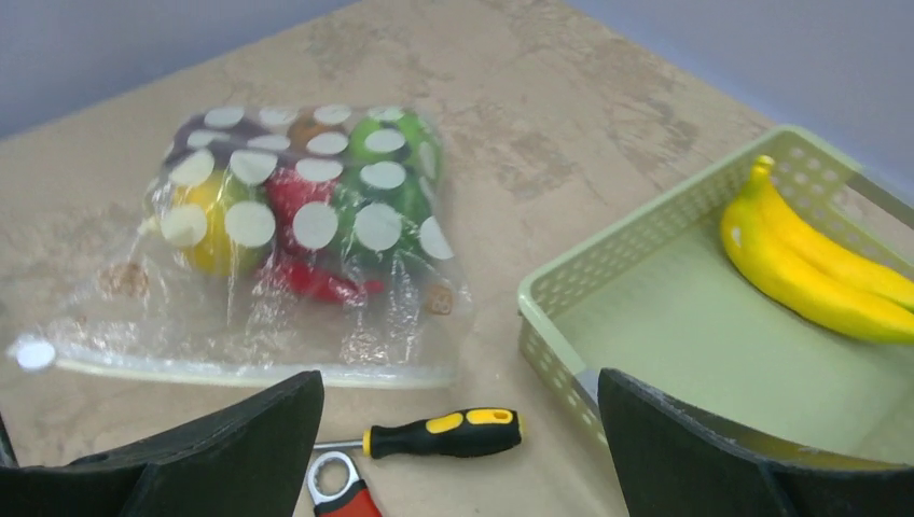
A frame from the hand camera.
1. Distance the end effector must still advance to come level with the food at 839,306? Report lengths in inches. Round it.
That'd be 6 inches.
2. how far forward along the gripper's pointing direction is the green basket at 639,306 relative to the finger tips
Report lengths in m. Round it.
Approximately 0.17 meters.
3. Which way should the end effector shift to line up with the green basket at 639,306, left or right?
I'd say right.
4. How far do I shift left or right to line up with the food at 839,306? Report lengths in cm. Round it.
Close to 28 centimeters right.
